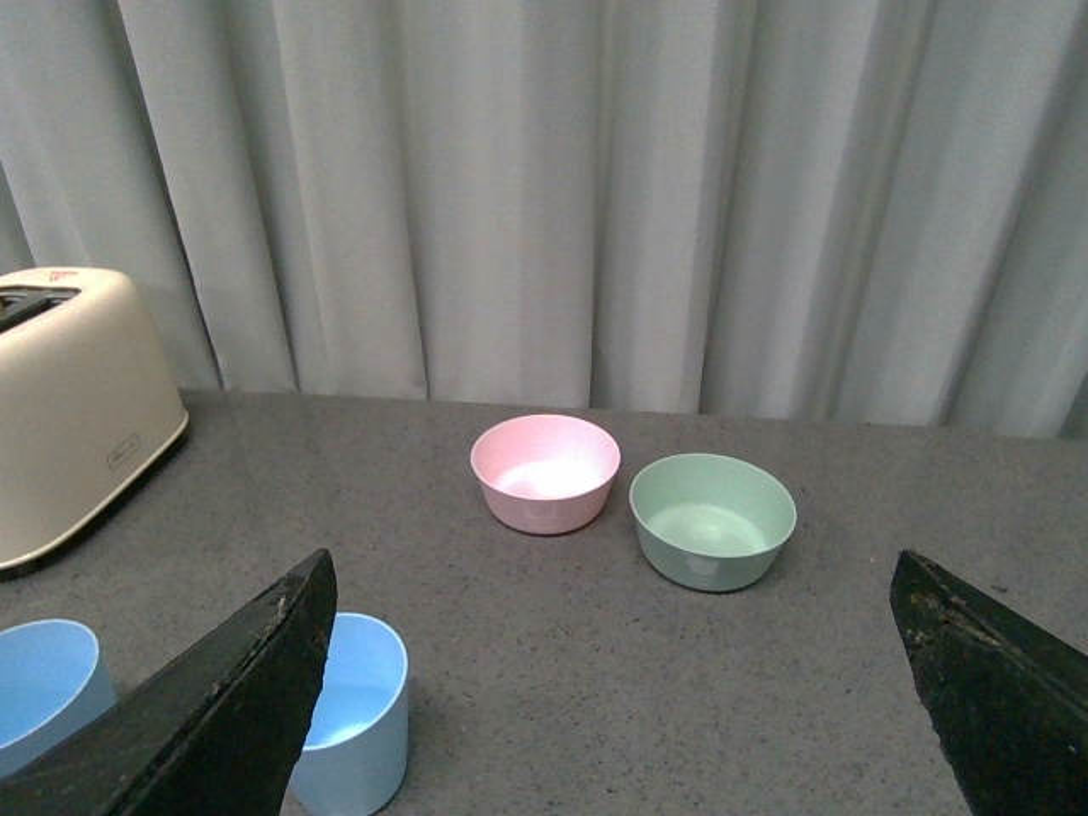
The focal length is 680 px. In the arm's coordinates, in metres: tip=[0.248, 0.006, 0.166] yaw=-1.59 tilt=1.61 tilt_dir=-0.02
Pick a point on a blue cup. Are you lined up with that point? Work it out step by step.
Blue cup: at (55, 679)
Going straight down, the gripper lands: below the picture
Gap right in the picture ≈ -0.275 m
Gap up in the picture ≈ 0.171 m
Picture right, in the arm's axes = (cos(yaw), sin(yaw)) = (cos(-1.59), sin(-1.59)) = (-0.019, -1.000)
Picture up, in the arm's axes = (-sin(yaw), cos(yaw)) = (1.000, -0.019)
Move = gap right × picture right + gap up × picture up = -0.275 × (-0.019, -1.000) + 0.171 × (1.000, -0.019) = (0.176, 0.272) m
Goal = tip + move = (0.248, 0.006) + (0.176, 0.272) = (0.424, 0.278) m
Length of the move = √(0.176² + 0.272²) = 0.324 m
Lined up (within 0.02 m)? 0.324 ≥ 0.02, so no
